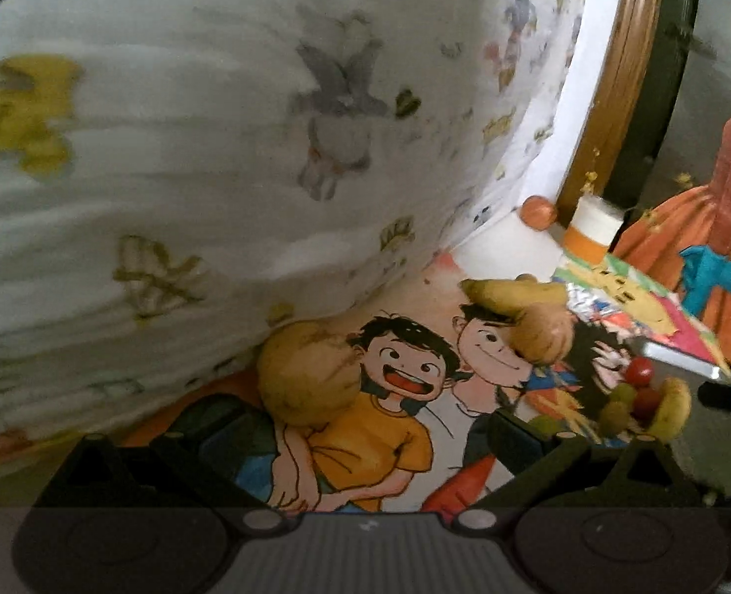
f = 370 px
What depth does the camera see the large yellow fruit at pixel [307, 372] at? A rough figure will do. 158mm
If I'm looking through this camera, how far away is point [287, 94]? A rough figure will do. 100mm
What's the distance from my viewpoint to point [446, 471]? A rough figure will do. 182mm
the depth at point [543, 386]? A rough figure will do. 260mm
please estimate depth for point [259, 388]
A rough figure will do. 165mm
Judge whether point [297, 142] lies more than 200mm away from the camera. No
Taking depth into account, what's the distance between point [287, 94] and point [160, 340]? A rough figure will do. 93mm
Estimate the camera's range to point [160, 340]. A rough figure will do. 115mm
